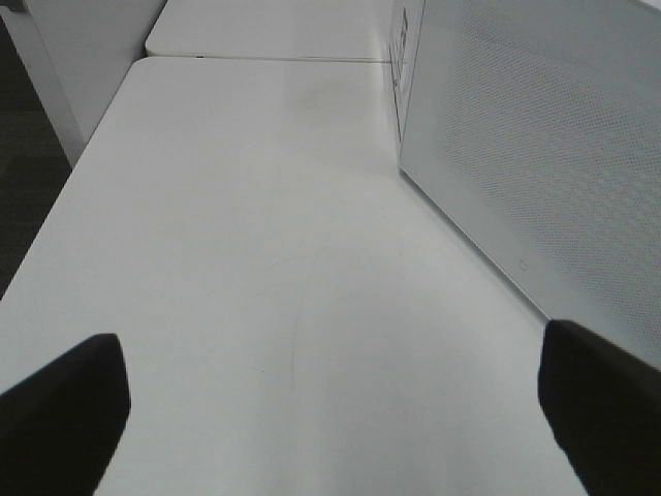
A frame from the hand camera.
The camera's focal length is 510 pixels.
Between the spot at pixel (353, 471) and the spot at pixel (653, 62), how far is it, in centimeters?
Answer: 30.4 cm
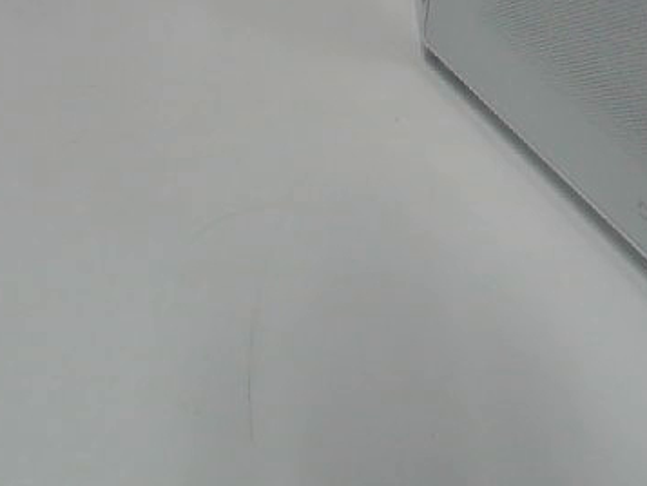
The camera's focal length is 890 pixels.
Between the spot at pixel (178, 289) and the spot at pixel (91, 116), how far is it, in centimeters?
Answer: 13.3 cm
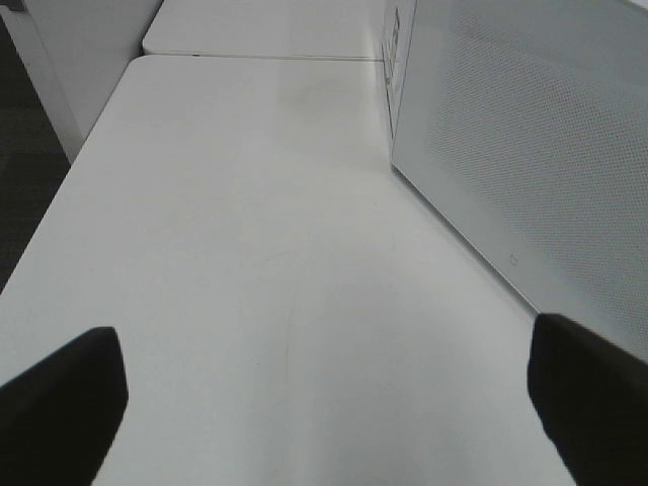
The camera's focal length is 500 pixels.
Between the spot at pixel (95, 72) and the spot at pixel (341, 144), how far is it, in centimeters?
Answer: 30.4 cm
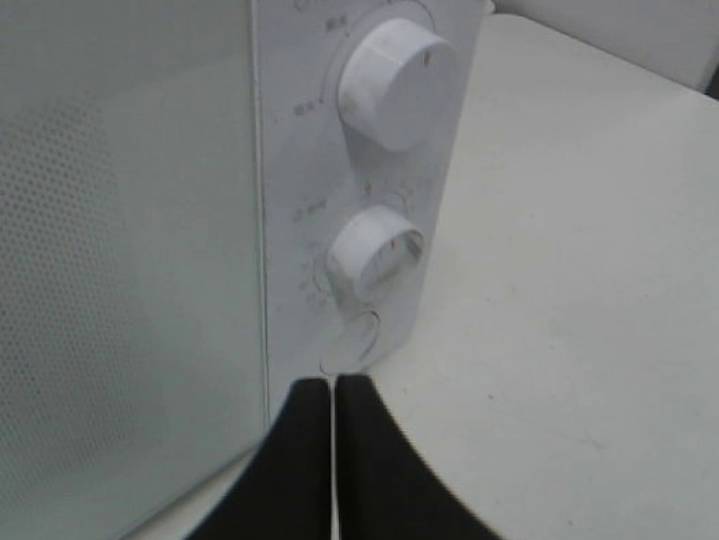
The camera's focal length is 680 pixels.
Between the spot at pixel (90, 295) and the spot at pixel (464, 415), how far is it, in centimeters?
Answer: 21.6 cm
